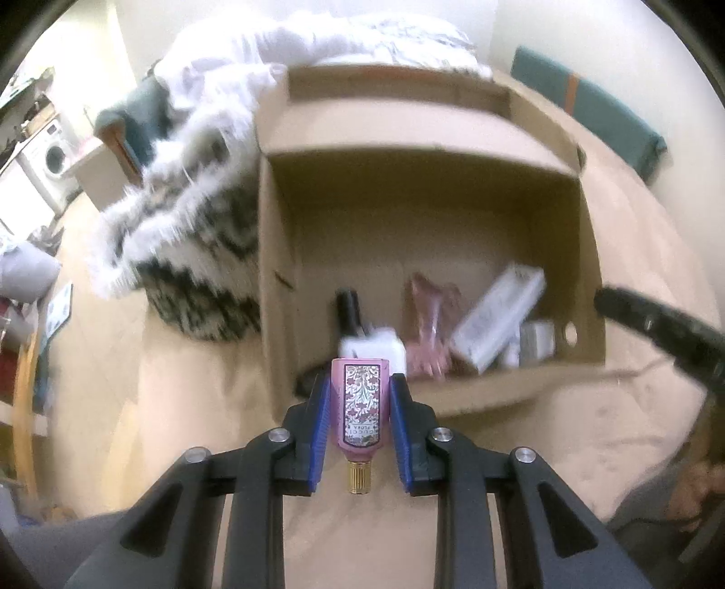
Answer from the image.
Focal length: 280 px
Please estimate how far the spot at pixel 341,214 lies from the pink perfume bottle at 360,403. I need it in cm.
about 20.7 centimetres
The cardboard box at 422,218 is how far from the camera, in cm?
about 26.9 centimetres
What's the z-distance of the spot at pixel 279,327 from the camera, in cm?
about 19.0 centimetres
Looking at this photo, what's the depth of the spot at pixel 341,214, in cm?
about 26.5 centimetres
